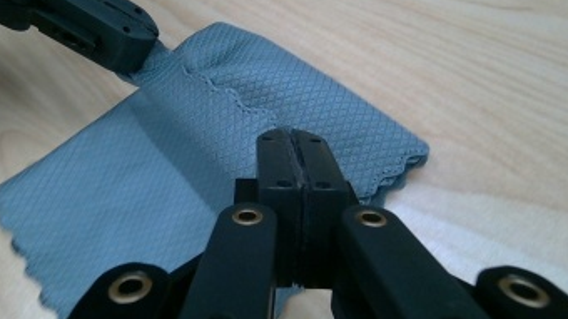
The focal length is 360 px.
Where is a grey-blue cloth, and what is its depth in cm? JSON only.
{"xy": [117, 202], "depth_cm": 14.8}
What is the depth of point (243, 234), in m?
0.065
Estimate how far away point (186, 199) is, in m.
0.142
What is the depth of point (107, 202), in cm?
14.9
